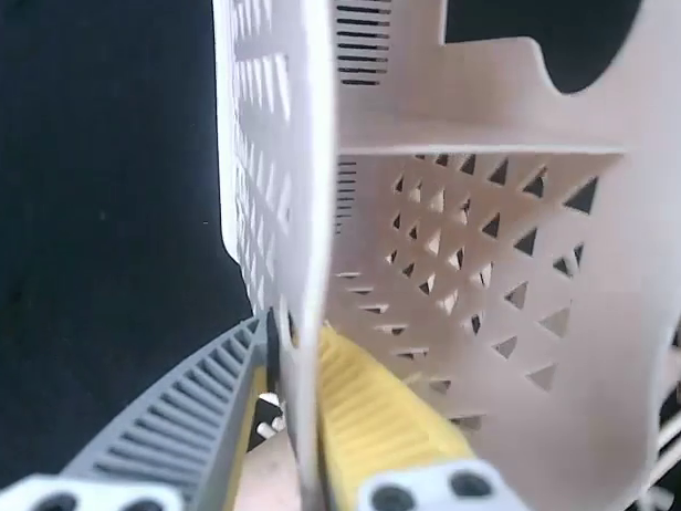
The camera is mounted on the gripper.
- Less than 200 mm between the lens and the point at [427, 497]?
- yes
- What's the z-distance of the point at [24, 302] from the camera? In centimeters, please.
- about 23.5 cm
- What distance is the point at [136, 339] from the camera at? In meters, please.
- about 0.240 m
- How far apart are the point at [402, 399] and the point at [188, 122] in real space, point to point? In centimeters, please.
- about 18.0 cm
